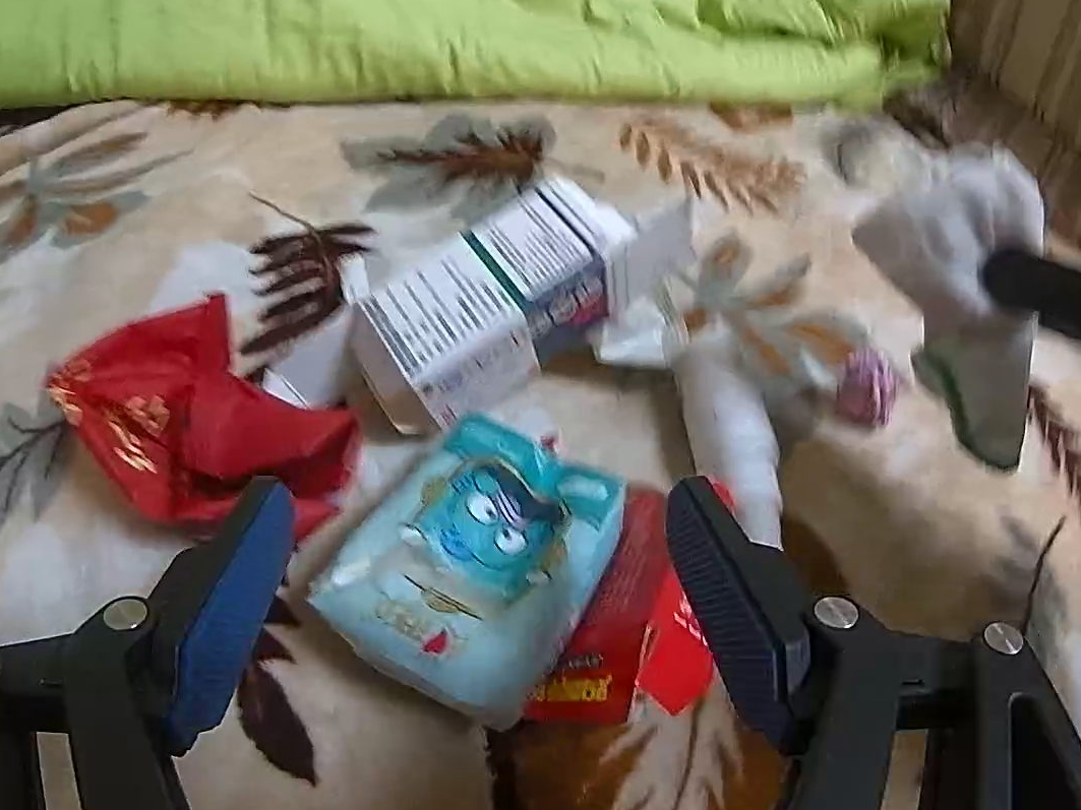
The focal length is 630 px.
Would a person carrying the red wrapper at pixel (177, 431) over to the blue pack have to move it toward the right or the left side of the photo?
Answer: Right.
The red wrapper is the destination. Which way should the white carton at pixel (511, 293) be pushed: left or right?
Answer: Left.
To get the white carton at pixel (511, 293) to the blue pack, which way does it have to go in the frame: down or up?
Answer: Down.
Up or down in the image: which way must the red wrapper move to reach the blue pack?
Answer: Down.
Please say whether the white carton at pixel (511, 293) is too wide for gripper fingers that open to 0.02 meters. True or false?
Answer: True.
